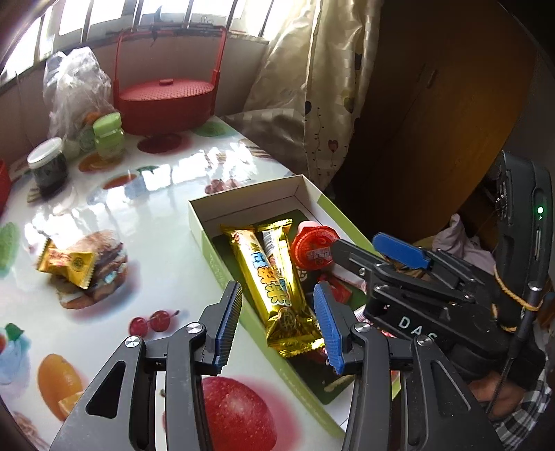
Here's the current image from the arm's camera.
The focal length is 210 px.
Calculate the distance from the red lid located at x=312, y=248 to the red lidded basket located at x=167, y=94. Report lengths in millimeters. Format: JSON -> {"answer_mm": 362}
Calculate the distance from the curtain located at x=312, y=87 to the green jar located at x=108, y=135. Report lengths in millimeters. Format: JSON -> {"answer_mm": 530}
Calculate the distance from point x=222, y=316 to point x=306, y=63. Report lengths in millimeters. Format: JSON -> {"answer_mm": 733}
